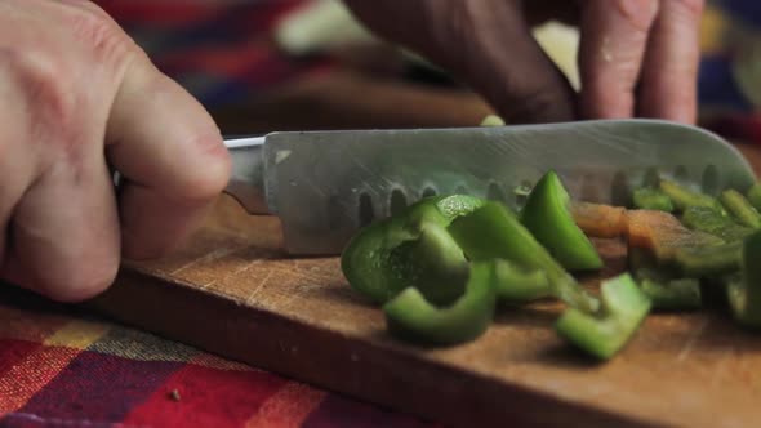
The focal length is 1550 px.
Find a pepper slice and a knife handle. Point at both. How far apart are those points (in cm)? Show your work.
Pepper slice: pixel (516, 249), depth ≈ 49.3 cm
Knife handle: pixel (248, 173), depth ≈ 53.9 cm
Difference in the image plane ≈ 9.3 cm
Depth difference = 53.9 - 49.3 = 4.6 cm
Total distance = √(difference in the image plane² + depth difference²) = √(9.3² + 4.6²) = 10.4 cm
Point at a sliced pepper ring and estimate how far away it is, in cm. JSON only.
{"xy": [446, 319], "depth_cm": 46.2}
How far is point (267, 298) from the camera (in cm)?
51.1
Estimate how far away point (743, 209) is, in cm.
54.8
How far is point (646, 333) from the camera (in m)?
0.478
